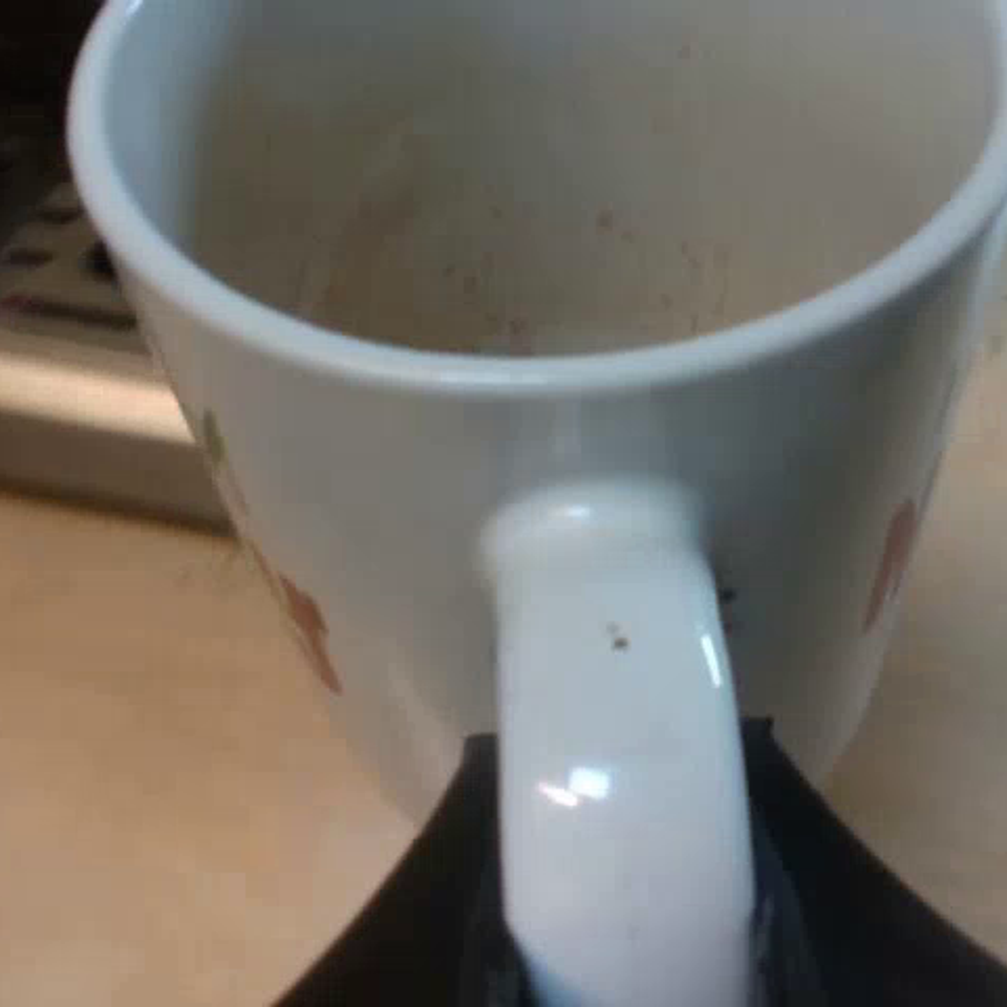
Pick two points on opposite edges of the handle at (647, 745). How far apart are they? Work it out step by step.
Actual size ≈ 1.6 cm
Opposite edges: (500, 754), (739, 741)
Size in the image = sqrt((739 - 500)^2 + (754 - 741)^2) = 239 px
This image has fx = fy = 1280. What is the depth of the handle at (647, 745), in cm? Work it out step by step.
Depth = focal length * actual size / size in the image = 1280 * 1.6 / 239 = 8.6 cm
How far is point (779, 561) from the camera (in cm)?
11.5
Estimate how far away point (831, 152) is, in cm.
14.5
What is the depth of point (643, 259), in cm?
16.8
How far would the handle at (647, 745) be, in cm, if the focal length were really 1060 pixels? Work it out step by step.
Depth = focal length * actual size / size in the image = 1060 * 1.6 / 239 = 7.1 cm
